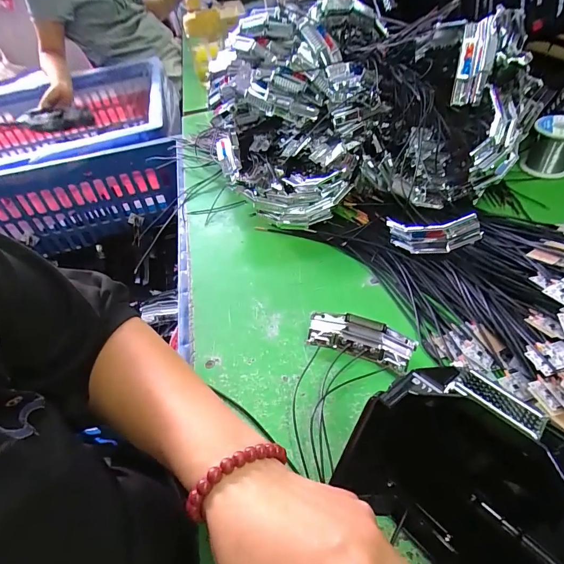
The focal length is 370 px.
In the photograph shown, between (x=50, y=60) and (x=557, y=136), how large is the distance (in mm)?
1511

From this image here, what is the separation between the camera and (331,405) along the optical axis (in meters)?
0.323

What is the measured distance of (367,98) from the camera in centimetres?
46.1

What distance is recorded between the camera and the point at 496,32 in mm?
432

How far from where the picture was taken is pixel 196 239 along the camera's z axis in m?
0.509

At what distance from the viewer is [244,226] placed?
0.515 m

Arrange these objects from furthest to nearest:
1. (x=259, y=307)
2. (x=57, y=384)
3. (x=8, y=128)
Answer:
(x=8, y=128) → (x=259, y=307) → (x=57, y=384)

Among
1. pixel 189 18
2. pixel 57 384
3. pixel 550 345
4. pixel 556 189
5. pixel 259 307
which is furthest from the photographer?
pixel 189 18

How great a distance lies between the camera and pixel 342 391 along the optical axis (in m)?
0.331

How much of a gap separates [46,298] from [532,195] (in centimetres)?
57.2

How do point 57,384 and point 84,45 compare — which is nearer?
point 57,384

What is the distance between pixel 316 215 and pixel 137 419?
0.328m

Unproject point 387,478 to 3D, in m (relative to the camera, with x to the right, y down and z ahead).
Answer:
(0.076, 0.141, 0.263)

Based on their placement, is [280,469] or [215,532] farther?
[280,469]

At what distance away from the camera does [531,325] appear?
322mm

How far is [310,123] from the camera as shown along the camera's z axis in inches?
19.45

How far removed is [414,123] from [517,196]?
7.43 inches

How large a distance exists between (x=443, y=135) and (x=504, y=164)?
3.13 inches

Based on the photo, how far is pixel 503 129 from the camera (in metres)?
0.419

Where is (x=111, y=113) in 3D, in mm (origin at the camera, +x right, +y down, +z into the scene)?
(-674, -664, 1452)

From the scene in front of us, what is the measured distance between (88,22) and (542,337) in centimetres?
198.6

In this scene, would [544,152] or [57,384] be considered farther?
[544,152]

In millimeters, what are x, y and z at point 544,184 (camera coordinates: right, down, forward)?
(360, -133, 513)
